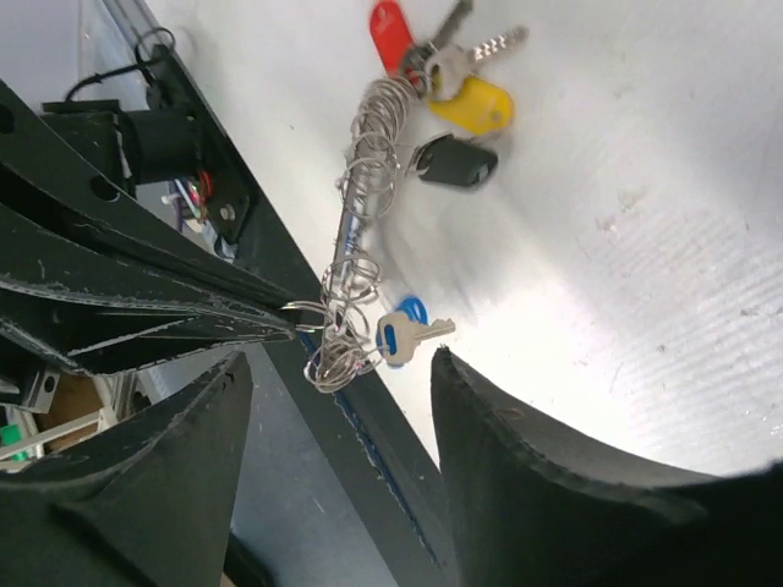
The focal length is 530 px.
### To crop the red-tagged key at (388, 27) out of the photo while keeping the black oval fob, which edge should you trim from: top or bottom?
Top

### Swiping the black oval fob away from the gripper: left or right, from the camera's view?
Right

